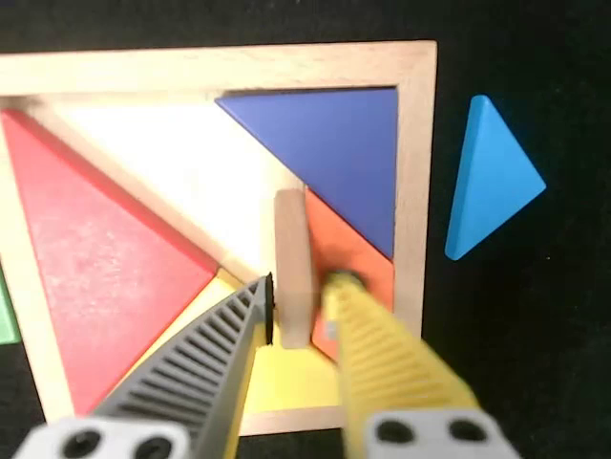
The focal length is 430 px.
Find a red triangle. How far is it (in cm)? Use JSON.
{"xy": [91, 259], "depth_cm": 11.9}
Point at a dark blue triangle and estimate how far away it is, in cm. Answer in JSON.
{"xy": [329, 142], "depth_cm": 11.3}
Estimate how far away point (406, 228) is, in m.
0.120
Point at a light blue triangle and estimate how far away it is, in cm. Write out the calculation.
Position in the image: (487, 177)
Edge pixels: (457, 175), (542, 191)
Size in the image = √((542 - 457)² + (191 - 175)²) = 86 px
True size ≈ 2.3 cm
Depth = focal length · true size / size in the image = 430 · 2.3 / 86 = 11.5 cm
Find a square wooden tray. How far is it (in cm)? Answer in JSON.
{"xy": [417, 142], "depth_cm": 11.3}
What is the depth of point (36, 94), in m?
0.110
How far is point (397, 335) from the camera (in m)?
0.099
